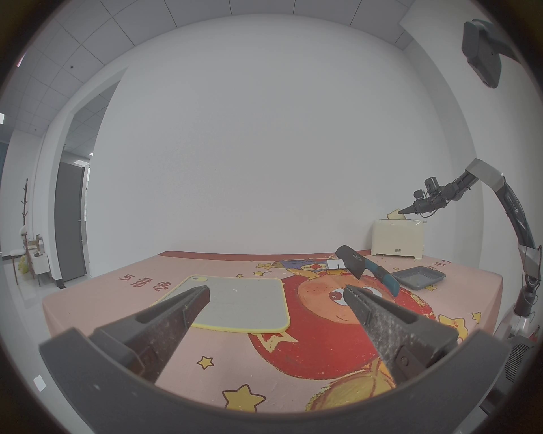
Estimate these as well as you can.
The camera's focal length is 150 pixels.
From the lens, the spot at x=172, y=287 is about 0.30 metres away.
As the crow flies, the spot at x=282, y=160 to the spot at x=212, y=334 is 0.66 metres.
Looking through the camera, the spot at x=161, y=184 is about 0.63 metres away.
